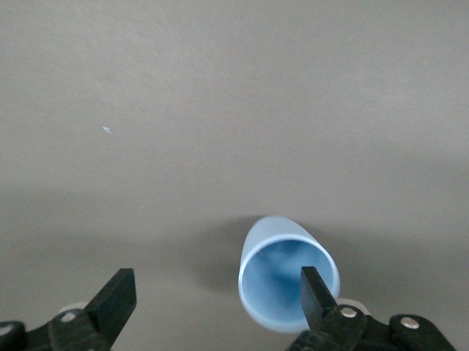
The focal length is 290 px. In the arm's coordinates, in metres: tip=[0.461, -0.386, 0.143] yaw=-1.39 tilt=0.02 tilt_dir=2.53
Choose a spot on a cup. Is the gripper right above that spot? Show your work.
Cup: at (279, 248)
Going straight down, the gripper lands at: (229, 220)
Error right in the image ≈ 0.054 m
Error up in the image ≈ -0.029 m
Image right, in the arm's axes = (cos(yaw), sin(yaw)) = (cos(-1.39), sin(-1.39)) = (0.180, -0.984)
Image up, in the arm's axes = (-sin(yaw), cos(yaw)) = (0.984, 0.180)
Move = error right · image right + error up · image up = 0.054 · (0.180, -0.984) + (-0.029) · (0.984, 0.180) = (-0.019, -0.058) m
Goal = tip + move = (0.461, -0.386) + (-0.019, -0.058) = (0.442, -0.444) m
Length of the move = √((-0.019)² + (-0.058)²) = 0.061 m
Lined up (within 0.02 m)? 0.061 ≥ 0.02, so no
